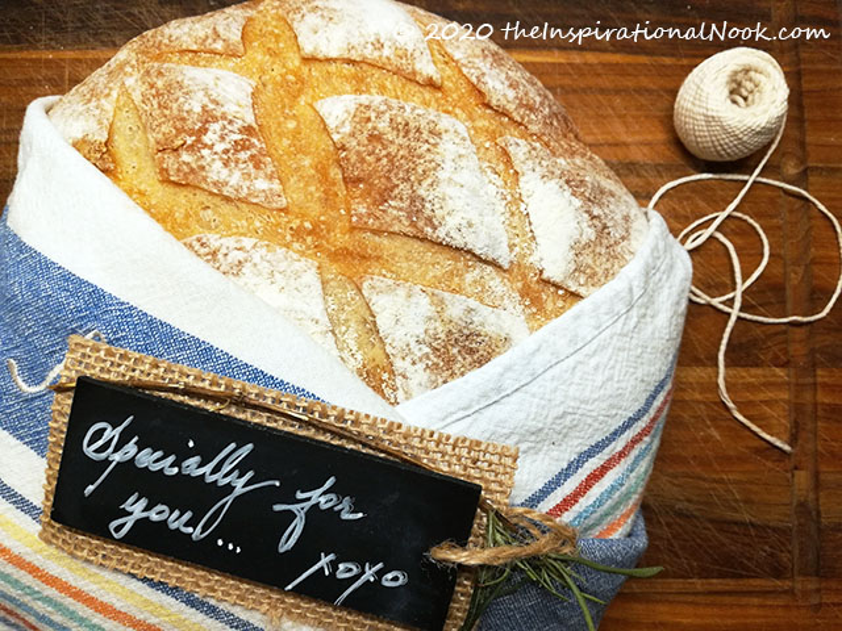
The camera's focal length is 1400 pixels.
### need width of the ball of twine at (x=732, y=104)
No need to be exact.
50 mm

